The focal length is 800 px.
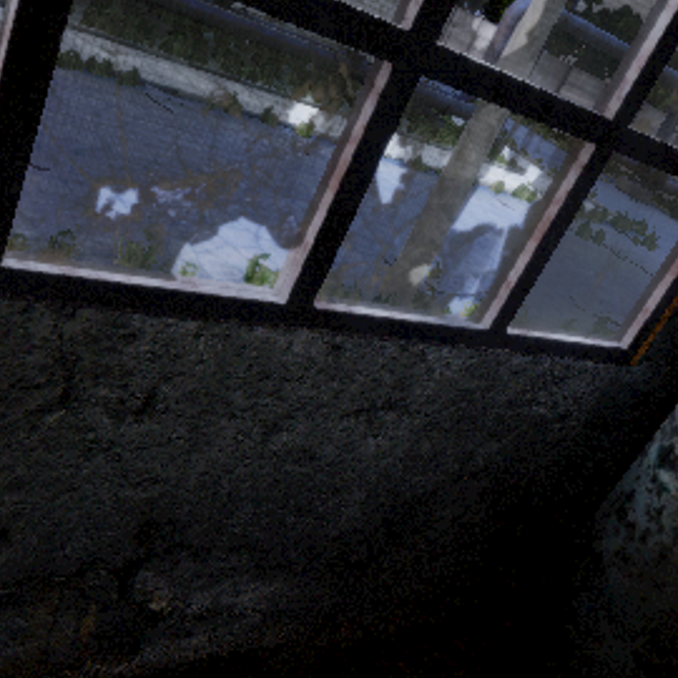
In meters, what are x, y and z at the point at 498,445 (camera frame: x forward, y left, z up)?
(4.94, -0.97, -0.66)

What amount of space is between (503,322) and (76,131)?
34.1ft

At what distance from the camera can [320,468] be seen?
418 centimetres

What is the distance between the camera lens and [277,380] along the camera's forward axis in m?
3.64

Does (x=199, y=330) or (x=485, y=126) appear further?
(x=485, y=126)

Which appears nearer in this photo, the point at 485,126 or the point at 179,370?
the point at 179,370

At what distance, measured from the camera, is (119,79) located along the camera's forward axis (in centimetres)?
1614

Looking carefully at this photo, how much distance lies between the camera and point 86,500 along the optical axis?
3.49m

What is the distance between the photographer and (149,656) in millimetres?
4421

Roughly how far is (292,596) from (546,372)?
2.01 metres

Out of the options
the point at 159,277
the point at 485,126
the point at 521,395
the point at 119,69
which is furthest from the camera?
the point at 119,69

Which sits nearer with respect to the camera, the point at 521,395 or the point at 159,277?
the point at 159,277

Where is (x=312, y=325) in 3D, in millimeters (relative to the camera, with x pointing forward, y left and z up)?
(3606, 122, 58)

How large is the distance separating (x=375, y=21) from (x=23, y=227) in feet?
24.4

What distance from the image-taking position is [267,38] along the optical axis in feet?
76.9

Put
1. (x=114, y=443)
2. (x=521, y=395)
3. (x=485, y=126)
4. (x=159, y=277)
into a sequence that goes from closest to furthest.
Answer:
(x=159, y=277) → (x=114, y=443) → (x=521, y=395) → (x=485, y=126)

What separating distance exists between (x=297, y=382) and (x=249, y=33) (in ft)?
70.3

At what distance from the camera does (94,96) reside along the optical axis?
1482 cm

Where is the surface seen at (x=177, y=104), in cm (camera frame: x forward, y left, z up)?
(1688, 341, 490)

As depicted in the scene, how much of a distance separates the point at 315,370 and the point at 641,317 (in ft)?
7.87

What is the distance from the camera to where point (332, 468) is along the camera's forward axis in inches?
167

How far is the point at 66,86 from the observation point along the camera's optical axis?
14.6 meters

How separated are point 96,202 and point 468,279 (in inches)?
280
